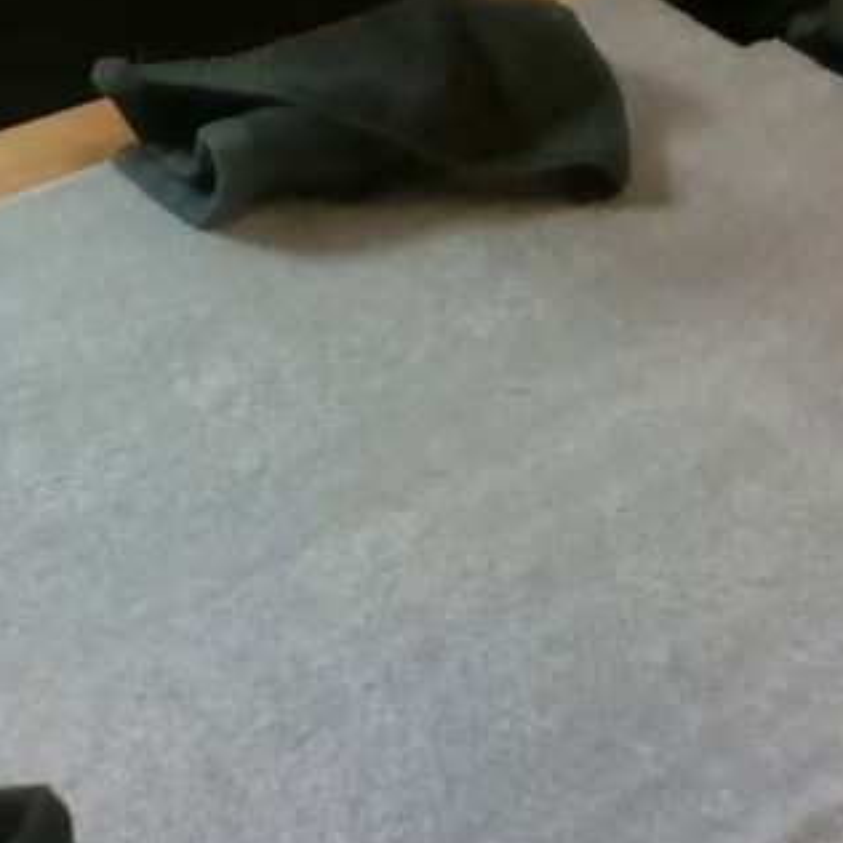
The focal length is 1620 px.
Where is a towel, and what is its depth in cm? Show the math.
Location: (390, 100)
Opposite edges: (127, 122), (617, 84)
Size in the image = sqrt((617 - 127)^2 + (122 - 84)^2) = 491 px
Physical size: about 22.6 cm
Depth = focal length * physical size / size in the image = 1620 * 22.6 / 491 = 74.6 cm
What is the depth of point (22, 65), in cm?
79.8
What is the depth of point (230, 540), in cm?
56.6
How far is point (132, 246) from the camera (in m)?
0.682
